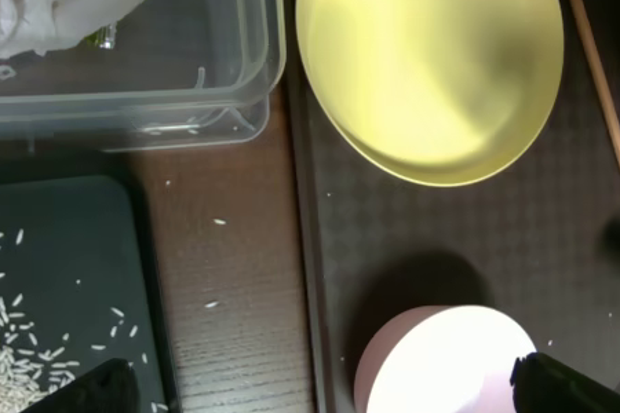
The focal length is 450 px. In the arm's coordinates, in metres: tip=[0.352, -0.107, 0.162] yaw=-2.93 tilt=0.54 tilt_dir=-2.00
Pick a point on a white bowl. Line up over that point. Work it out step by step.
White bowl: pixel (436, 365)
Going straight down, the gripper lands at: (219, 271)
Error right in the picture ≈ 0.133 m
Error up in the picture ≈ -0.061 m
Picture right, in the arm's axes = (cos(yaw), sin(yaw)) = (cos(-2.93), sin(-2.93)) = (-0.978, -0.210)
Picture up, in the arm's axes = (-sin(yaw), cos(yaw)) = (0.210, -0.978)
Move = error right · picture right + error up · picture up = 0.133 · (-0.978, -0.210) + (-0.061) · (0.210, -0.978) = (-0.143, 0.032) m
Target = tip + move = (0.352, -0.107) + (-0.143, 0.032) = (0.209, -0.075) m
Distance to move = √((-0.143)² + 0.032²) = 0.147 m
Already lined up (within 0.02 m)? 0.147 ≥ 0.02, so no
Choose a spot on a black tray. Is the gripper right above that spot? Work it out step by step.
Black tray: pixel (80, 265)
Going straight down, the gripper lands at: (219, 271)
Error right in the picture ≈ -0.071 m
Error up in the picture ≈ 0.007 m
Picture right, in the arm's axes = (cos(yaw), sin(yaw)) = (cos(-2.93), sin(-2.93)) = (-0.978, -0.210)
Picture up, in the arm's axes = (-sin(yaw), cos(yaw)) = (0.210, -0.978)
Move = error right · picture right + error up · picture up = -0.071 · (-0.978, -0.210) + 0.007 · (0.210, -0.978) = (0.071, 0.008) m
Target = tip + move = (0.352, -0.107) + (0.071, 0.008) = (0.423, -0.099) m
Distance to move = √(0.071² + 0.008²) = 0.071 m
Lined up (within 0.02 m)? 0.071 ≥ 0.02, so no
